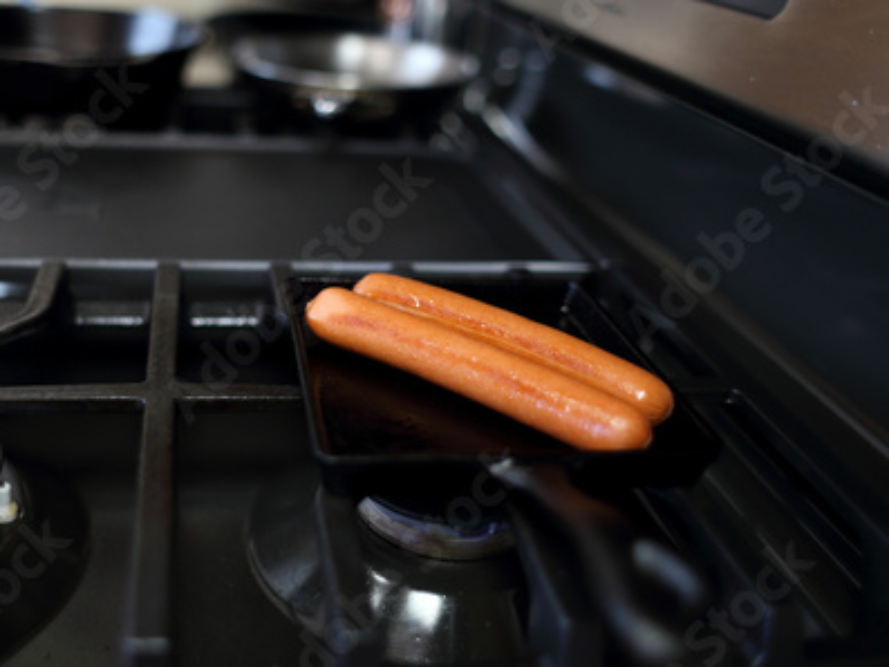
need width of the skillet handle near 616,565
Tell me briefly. Around 2.1 centimeters across.
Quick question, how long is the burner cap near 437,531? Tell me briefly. That's around 5.9 centimeters.
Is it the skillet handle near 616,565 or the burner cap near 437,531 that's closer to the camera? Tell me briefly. The skillet handle is nearer.
